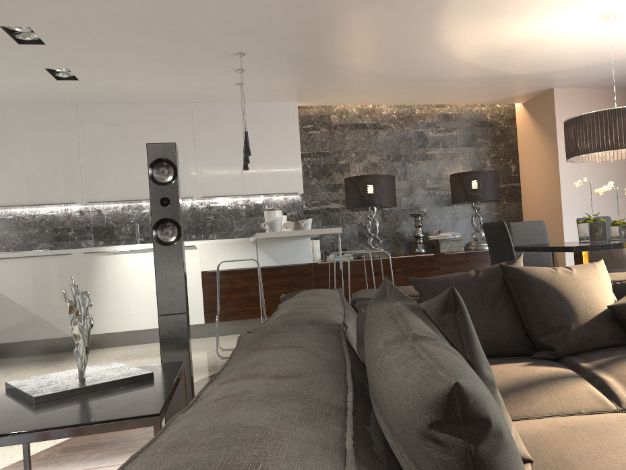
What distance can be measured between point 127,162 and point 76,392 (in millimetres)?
5318

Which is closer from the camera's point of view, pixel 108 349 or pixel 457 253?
pixel 108 349

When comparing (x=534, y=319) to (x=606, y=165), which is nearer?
(x=534, y=319)

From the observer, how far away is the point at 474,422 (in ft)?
2.27

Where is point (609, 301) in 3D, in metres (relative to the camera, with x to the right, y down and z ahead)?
(1.13, 0.25, 2.14)

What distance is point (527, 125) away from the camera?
7195mm

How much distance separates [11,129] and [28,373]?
2.63m

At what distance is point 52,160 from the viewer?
646cm

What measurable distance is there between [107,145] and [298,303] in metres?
5.03

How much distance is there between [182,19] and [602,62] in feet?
13.1

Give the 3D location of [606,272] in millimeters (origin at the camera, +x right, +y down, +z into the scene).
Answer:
(1180, 150, 2262)

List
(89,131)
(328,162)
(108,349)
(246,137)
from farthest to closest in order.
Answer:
(328,162) > (89,131) > (108,349) > (246,137)

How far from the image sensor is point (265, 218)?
6.53 metres

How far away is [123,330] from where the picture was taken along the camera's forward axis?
20.2 feet

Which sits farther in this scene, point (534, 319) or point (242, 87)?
point (242, 87)

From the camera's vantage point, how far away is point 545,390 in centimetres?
166

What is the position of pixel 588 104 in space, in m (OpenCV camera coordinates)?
(3.23, -1.53, 6.63)

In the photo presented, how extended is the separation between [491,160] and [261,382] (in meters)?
7.05

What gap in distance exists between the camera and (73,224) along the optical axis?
6.79 m

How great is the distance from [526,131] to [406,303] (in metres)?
6.82

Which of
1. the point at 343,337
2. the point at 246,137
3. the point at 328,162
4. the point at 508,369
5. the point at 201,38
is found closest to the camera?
the point at 343,337

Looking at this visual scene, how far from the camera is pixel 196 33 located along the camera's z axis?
4.53 m

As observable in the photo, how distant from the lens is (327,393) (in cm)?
87
